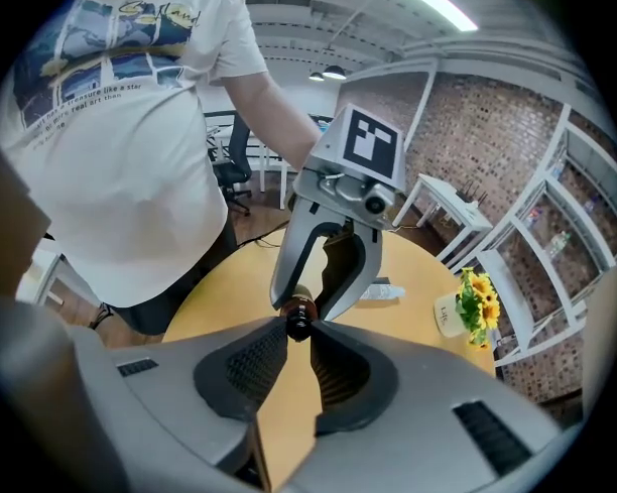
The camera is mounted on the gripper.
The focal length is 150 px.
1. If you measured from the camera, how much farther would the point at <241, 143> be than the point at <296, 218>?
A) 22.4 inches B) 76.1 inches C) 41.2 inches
C)
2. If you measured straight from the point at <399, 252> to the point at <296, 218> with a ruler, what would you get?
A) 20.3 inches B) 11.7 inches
A)
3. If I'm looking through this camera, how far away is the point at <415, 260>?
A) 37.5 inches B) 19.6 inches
B)
